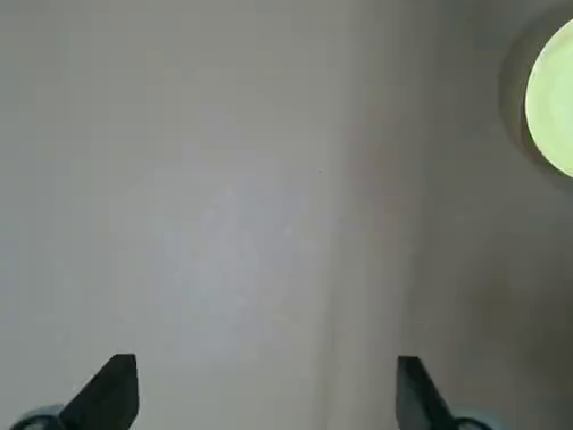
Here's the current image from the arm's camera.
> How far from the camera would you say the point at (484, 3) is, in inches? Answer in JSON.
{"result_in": 18.4}
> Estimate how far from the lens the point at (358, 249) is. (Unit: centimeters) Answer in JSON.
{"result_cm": 51.9}
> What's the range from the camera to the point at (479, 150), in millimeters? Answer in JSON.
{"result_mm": 491}
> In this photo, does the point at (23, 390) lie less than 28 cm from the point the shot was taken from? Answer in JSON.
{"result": false}
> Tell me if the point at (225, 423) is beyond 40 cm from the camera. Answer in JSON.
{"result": true}
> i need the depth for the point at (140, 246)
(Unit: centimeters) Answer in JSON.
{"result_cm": 53.9}
